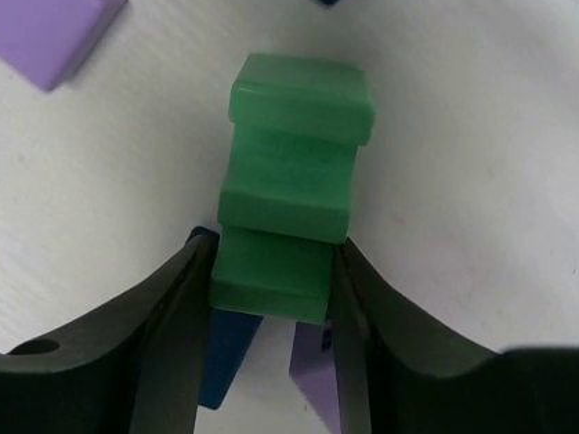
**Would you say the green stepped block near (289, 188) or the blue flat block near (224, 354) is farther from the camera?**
The blue flat block.

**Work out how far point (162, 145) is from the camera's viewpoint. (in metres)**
0.153m.

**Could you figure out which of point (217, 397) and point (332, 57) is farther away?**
Point (217, 397).

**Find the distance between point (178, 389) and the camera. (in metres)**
0.103m.

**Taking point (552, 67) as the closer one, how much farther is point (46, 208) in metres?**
0.041m.

